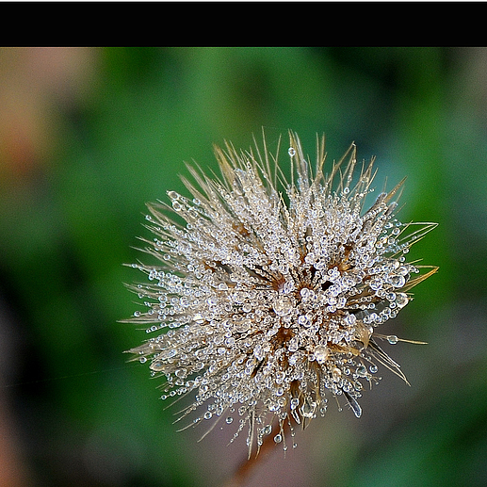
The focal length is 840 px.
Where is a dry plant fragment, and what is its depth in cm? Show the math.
Location: (274, 288)
Opposite edges: (189, 424), (353, 144)
Span in the image = √((353 - 189)² + (424 - 144)²) = 324 px
Physical span ≈ 2.2 cm
Depth = focal length × physical span / span in the image = 840 × 2.2 / 324 = 5.7 cm
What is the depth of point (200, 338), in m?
0.058
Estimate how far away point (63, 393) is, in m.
0.093
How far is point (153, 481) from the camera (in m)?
0.092
